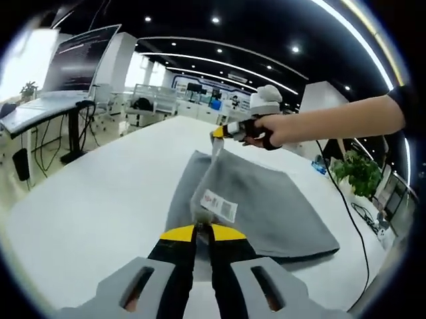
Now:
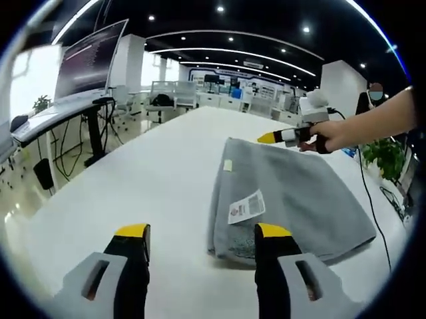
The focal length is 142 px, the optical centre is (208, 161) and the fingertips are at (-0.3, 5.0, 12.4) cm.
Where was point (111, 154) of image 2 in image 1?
[88, 155]
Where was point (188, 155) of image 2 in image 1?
[156, 164]
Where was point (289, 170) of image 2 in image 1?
[249, 181]
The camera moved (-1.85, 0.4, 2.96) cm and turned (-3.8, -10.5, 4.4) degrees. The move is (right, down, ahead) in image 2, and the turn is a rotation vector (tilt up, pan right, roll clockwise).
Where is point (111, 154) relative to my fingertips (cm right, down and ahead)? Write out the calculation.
Match in image 1: (88, 155)
Lens distortion: too large to triangulate
Depth ≈ 26.0 cm
Right of the camera ≈ -21.6 cm
Down from the camera ≈ -1.6 cm
Offset = (right, down, depth) − fingertips = (-21.6, -1.6, 26.0) − (-0.3, 5.0, 12.4) = (-21.3, -6.6, 13.6) cm
Between the fingers? no
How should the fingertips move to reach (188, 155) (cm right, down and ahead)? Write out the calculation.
Match in image 1: (156, 164)
Lens distortion: small
Corrected for the turn = (156, 164) rotated by (3.8, 10.5, -4.4) degrees = (184, 157)
Disparity in x = 184 − 188 = -4 px, too small to triangulate
Depth ≈ 29.4 cm
Right of the camera = (x − centre x) × depth ÷ focal length = (188 − 208) × 29.4 ÷ 142 = -4.1 cm
Down from the camera = (y − centre y) × depth ÷ focal length = (155 − 161) × 29.4 ÷ 142 = -1.2 cm
Offset = (right, down, depth) − fingertips = (-4.1, -1.2, 29.4) − (-0.3, 5.0, 12.4) = (-3.8, -6.2, 17.0) cm
Between the fingers? no
